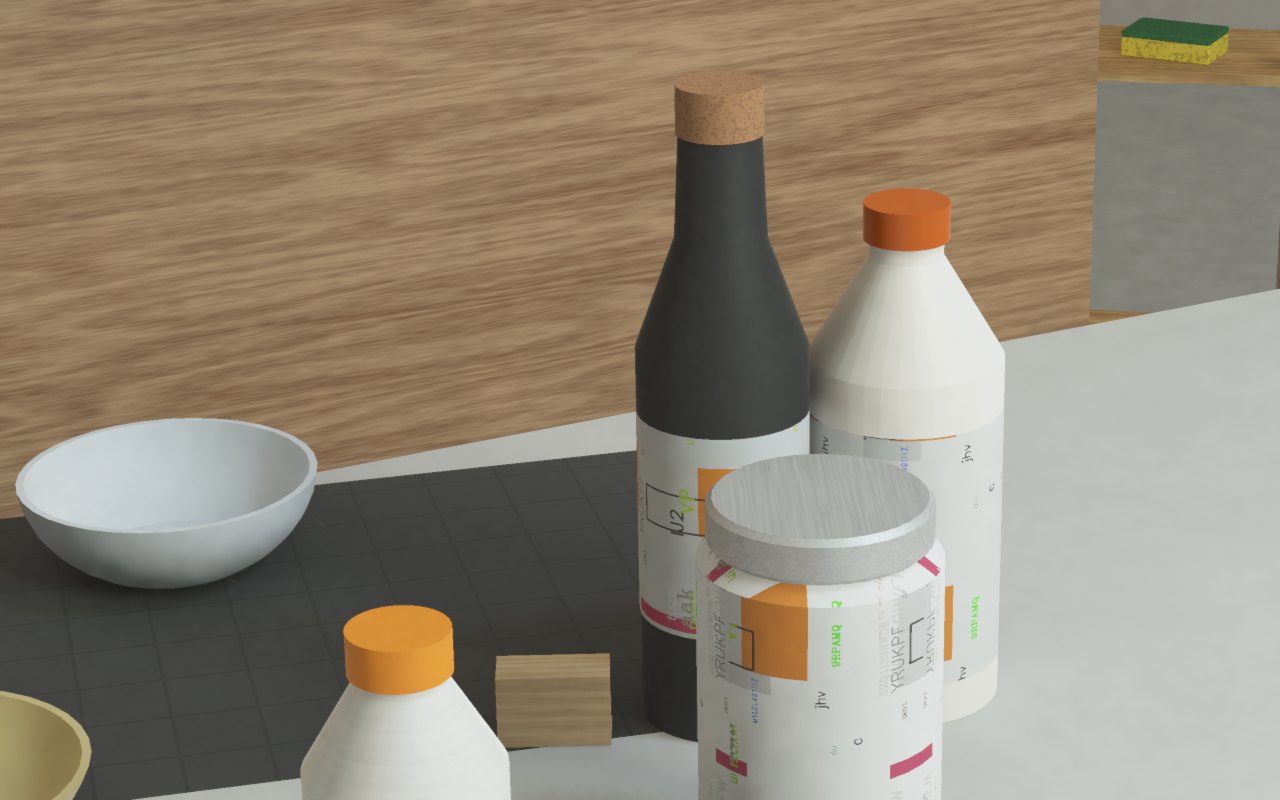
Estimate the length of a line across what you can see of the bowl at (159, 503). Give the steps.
Physical size ≈ 11.1 cm
Edges: (24, 514), (312, 492)
Apparent size = √((312 - 24)² + (514 - 492)²) = 289 px
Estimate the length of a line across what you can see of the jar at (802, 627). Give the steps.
Physical size ≈ 7.5 cm
Edges: (696, 627), (943, 627)
Apparent size = 943 - 696 = 247 px
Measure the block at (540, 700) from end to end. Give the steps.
Physical size ≈ 4.0 cm
Edges: (496, 701), (610, 699)
Apparent size = √((610 - 496)² + (701 - 699)²) = 114 px
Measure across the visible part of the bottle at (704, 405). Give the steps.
Physical size ≈ 5.9 cm
Edges: (636, 407), (808, 404)
Apparent size = √((808 - 636)² + (407 - 404)²) = 172 px
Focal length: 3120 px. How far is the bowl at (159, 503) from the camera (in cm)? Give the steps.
Distance = focal length · physical size / apparent size = 3120 · 11.1 / 289 = 119.8 cm
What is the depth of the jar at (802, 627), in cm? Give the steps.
Distance = focal length · physical size / apparent size = 3120 · 7.5 / 247 = 94.7 cm
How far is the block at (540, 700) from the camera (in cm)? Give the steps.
Distance = focal length · physical size / apparent size = 3120 · 4.0 / 114 = 109.5 cm
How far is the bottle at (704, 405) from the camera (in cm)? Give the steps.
Distance = focal length · physical size / apparent size = 3120 · 5.9 / 172 = 107.0 cm
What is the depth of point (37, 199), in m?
1.61
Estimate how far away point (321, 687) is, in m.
1.14
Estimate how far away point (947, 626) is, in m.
1.09
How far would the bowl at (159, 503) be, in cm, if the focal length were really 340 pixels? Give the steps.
Distance = focal length · physical size / apparent size = 340 · 11.1 / 289 = 13.1 cm
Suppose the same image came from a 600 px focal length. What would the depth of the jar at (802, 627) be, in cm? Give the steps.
Distance = focal length · physical size / apparent size = 600 · 7.5 / 247 = 18.2 cm
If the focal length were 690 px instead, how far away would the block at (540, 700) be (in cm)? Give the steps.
Distance = focal length · physical size / apparent size = 690 · 4.0 / 114 = 24.2 cm
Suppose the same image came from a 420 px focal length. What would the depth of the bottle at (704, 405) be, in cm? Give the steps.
Distance = focal length · physical size / apparent size = 420 · 5.9 / 172 = 14.4 cm
